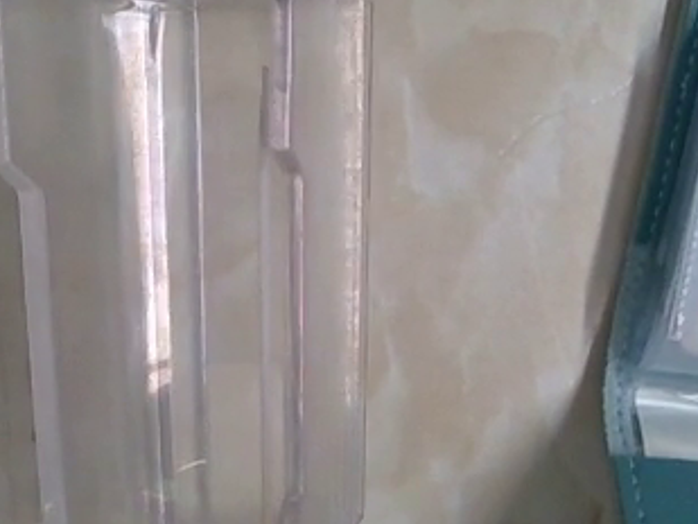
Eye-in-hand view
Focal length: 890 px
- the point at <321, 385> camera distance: 16.9 cm
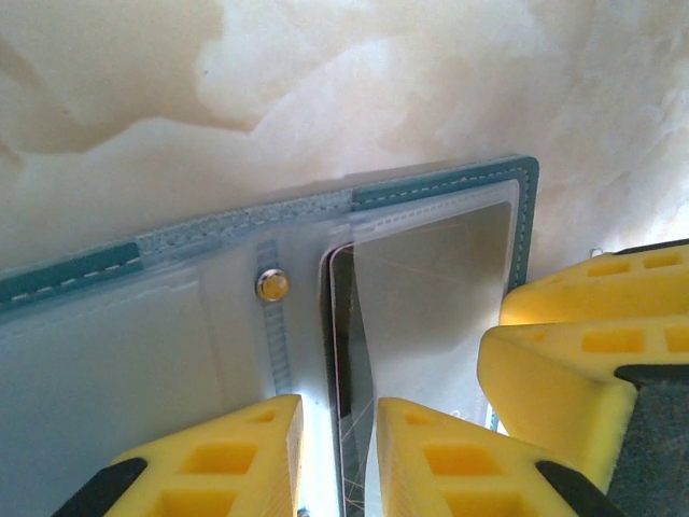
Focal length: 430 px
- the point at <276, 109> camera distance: 7.6 cm
